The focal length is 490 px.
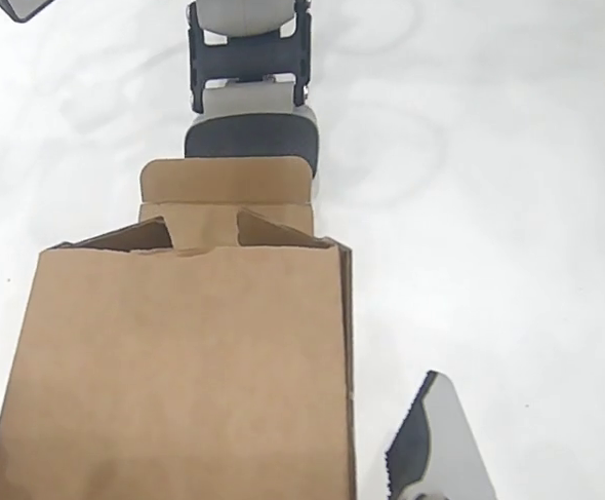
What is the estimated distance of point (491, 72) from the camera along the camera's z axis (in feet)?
0.98

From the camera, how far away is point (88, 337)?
0.11 metres

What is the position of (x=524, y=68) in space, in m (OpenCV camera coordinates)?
(0.110, -0.090, 0.302)

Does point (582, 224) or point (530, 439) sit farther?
point (582, 224)

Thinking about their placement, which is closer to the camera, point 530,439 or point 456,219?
point 530,439

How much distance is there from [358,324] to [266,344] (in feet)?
0.34

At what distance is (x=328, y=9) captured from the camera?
330 millimetres

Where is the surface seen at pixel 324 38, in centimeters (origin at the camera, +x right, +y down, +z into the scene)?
(1.0, -11.8, 31.4)

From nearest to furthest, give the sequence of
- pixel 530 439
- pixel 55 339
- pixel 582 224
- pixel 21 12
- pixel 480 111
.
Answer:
pixel 55 339 < pixel 530 439 < pixel 21 12 < pixel 582 224 < pixel 480 111

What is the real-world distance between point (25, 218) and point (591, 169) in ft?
0.88

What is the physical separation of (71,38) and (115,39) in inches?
1.25

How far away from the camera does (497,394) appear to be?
0.634 feet

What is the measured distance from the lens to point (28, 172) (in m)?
0.25

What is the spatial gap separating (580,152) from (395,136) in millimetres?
82

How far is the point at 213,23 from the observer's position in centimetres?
21.5

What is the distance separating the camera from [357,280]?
0.724 feet

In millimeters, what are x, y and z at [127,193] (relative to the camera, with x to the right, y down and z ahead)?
(-86, -30, 244)

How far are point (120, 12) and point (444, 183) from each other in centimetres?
23.4

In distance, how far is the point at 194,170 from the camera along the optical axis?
0.19 m

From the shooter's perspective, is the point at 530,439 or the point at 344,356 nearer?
the point at 344,356

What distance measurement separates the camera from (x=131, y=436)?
9.4cm

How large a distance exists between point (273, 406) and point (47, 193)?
0.20 meters

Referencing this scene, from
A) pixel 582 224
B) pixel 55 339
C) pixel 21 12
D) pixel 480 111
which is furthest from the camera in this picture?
pixel 480 111
